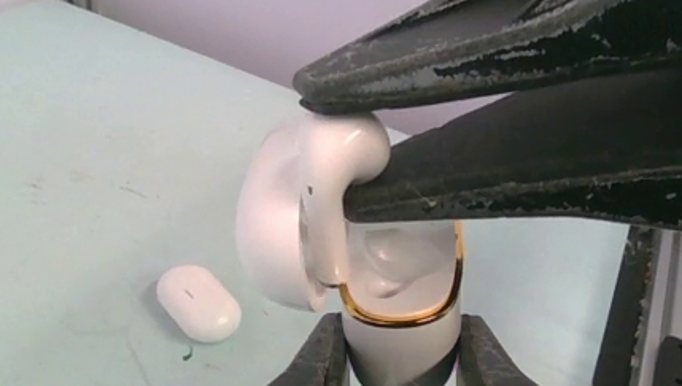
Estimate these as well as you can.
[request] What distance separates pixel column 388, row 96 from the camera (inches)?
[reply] 4.0 inches
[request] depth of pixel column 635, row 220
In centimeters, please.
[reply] 9.5 centimeters
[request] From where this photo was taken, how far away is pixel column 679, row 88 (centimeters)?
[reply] 9.8 centimeters
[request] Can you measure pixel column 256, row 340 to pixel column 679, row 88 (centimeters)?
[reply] 39.6 centimeters
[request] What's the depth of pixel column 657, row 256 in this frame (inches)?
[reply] 24.1 inches
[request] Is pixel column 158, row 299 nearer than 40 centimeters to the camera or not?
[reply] no
